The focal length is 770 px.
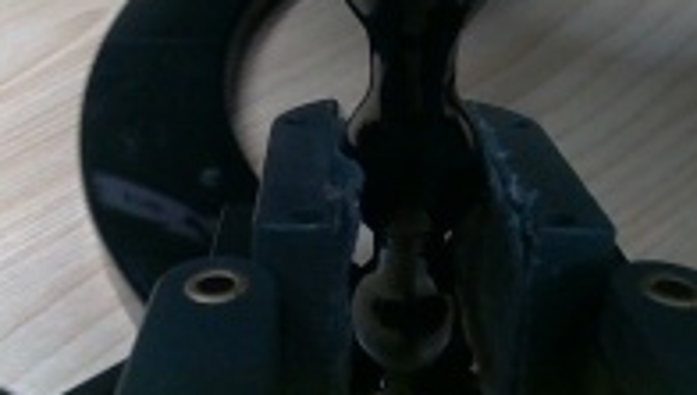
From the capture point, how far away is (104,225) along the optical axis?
0.170m

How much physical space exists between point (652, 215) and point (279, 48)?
0.377 ft

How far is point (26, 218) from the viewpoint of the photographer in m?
0.187

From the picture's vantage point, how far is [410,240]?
0.090 metres

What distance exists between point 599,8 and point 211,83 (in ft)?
0.415

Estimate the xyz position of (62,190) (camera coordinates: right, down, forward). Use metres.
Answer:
(-0.073, -0.002, 0.193)

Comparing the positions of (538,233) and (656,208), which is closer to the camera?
(538,233)

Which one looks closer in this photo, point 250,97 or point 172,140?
point 172,140

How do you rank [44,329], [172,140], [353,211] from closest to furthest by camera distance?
[353,211] → [44,329] → [172,140]

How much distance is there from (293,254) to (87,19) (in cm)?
19.8

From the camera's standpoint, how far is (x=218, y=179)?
17.8 centimetres

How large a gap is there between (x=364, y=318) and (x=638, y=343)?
35mm

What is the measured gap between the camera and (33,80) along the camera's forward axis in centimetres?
22.4

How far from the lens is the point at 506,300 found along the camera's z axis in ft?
0.267

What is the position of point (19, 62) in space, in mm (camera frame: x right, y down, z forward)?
(-102, -42, 231)

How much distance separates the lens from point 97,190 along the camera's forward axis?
177 millimetres

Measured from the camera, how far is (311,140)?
92 mm

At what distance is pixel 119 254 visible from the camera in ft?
0.539

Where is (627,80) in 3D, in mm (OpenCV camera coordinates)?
(78, -33, 217)

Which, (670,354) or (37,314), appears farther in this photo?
(37,314)

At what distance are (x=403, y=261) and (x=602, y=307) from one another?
0.077 ft

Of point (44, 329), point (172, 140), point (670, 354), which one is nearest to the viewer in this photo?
point (670, 354)

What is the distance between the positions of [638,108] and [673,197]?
0.033 m
